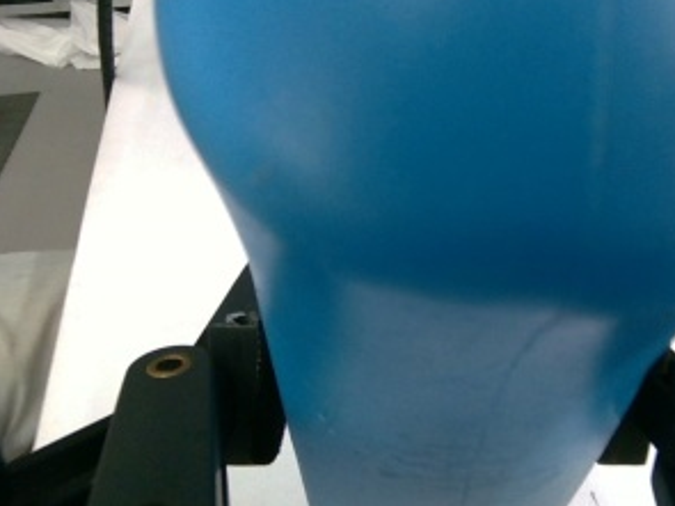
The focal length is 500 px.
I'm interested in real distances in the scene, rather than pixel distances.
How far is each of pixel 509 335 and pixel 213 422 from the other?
0.121 ft

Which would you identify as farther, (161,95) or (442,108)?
(161,95)

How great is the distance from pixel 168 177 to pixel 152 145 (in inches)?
1.62

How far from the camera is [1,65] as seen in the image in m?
1.777

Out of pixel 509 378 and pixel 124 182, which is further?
pixel 124 182

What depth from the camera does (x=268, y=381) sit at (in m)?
0.080

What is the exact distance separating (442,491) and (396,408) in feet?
0.080

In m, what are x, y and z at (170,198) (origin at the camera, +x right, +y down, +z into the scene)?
(-0.111, -0.037, 0.340)

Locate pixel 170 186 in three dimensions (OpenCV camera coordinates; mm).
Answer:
(-113, -45, 346)

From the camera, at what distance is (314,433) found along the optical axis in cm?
7.4

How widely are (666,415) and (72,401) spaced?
0.841ft

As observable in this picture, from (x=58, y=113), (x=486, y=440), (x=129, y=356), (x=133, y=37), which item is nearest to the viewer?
(x=486, y=440)

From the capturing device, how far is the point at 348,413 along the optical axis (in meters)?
0.065

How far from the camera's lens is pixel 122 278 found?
0.298 meters

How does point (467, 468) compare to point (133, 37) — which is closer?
point (467, 468)

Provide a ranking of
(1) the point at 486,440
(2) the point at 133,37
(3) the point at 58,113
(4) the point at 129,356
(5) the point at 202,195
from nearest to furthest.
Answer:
(1) the point at 486,440 < (4) the point at 129,356 < (5) the point at 202,195 < (2) the point at 133,37 < (3) the point at 58,113

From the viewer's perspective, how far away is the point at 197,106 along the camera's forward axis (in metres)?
0.047

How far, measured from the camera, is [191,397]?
0.215 feet

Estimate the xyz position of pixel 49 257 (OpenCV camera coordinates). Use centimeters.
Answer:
(-27.0, 0.4, 48.3)

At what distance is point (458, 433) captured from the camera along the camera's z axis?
0.206ft

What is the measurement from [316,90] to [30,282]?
495 mm

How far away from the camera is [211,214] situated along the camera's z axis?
0.328 meters

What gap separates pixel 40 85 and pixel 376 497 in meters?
1.956
